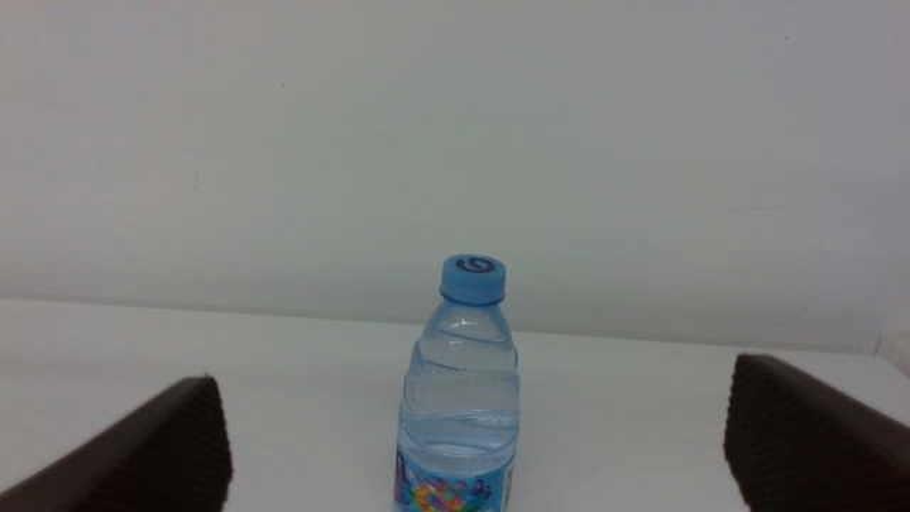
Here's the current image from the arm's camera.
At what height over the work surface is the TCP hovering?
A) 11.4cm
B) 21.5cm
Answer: B
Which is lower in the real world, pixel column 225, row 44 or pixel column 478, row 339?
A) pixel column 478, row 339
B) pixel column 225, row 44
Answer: A
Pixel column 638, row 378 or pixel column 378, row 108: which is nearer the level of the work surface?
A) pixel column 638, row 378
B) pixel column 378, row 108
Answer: A
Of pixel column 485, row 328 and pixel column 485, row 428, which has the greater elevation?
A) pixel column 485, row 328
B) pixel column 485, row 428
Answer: A
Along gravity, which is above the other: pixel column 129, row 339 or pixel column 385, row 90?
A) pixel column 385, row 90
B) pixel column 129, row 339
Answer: A
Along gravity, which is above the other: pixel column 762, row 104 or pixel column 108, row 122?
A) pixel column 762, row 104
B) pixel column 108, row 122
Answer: A
